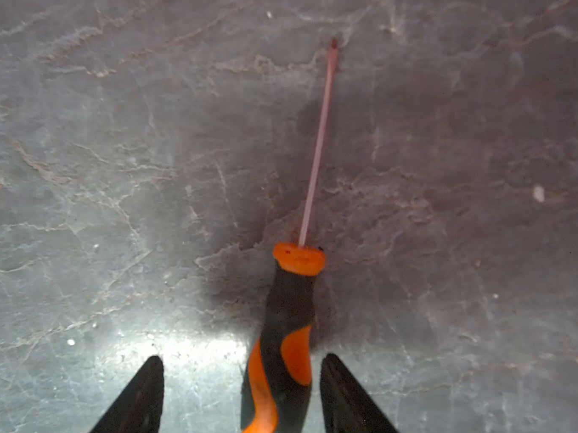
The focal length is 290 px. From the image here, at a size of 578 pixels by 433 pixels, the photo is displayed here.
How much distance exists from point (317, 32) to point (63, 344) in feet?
0.55

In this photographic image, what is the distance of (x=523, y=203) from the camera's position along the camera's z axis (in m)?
0.13

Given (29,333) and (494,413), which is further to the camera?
(494,413)

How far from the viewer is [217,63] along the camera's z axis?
0.11 meters

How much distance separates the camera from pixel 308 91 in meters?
0.12

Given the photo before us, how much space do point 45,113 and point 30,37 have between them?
30 mm

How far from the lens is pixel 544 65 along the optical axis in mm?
122

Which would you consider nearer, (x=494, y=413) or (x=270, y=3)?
(x=270, y=3)

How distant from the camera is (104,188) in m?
0.11

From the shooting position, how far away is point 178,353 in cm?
12.2

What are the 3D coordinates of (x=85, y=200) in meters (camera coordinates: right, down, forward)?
(-0.089, -0.007, 0.111)

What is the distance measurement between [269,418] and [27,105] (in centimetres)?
15.4

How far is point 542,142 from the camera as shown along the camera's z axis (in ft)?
0.41

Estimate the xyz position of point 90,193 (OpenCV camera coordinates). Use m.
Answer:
(-0.086, -0.009, 0.111)

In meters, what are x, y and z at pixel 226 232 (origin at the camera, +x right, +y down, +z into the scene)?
(-0.027, 0.006, 0.118)

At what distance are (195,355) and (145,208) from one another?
0.07m

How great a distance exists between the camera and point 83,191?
0.363 feet

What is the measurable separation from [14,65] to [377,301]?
180mm

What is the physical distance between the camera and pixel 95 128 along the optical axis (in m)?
0.11

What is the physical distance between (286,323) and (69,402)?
0.11 metres
